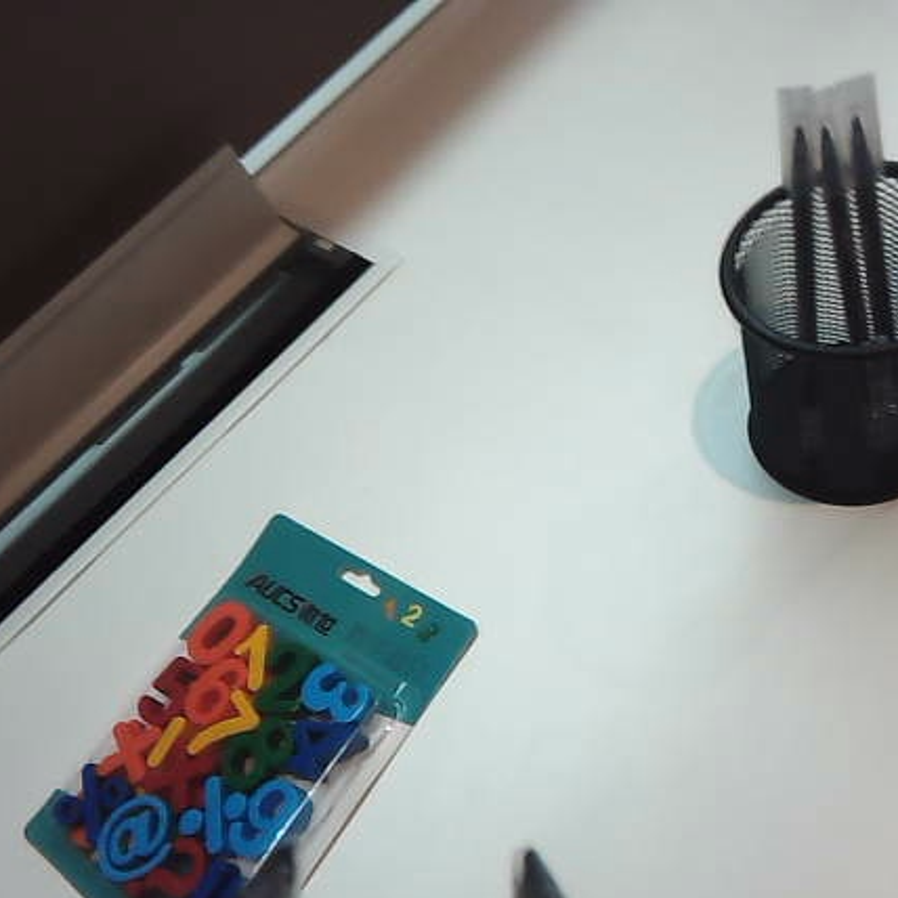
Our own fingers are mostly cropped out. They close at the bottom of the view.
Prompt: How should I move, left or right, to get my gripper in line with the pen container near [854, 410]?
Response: Right

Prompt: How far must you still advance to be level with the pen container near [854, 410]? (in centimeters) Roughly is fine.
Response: ~25 cm

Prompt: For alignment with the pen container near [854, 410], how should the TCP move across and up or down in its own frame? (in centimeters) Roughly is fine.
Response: Right: 13 cm, down: 5 cm

